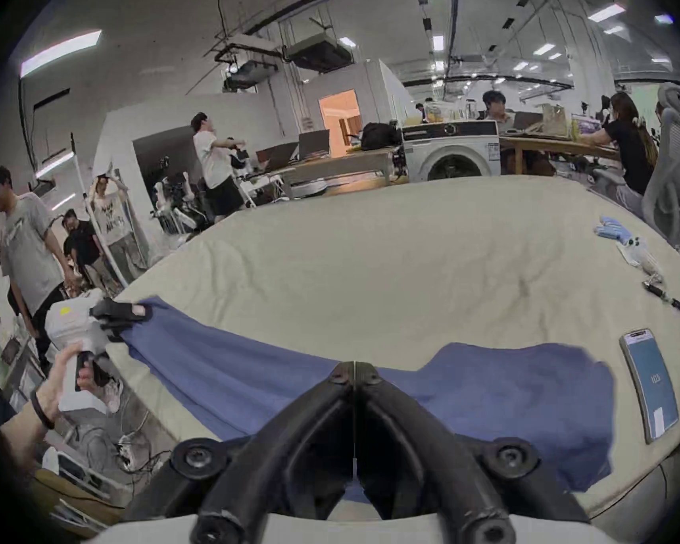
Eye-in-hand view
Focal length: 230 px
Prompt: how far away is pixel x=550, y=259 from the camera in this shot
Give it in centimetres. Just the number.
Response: 27.9

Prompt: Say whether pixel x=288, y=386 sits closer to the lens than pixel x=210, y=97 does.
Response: yes

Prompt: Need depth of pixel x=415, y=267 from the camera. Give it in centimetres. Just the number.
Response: 37.9

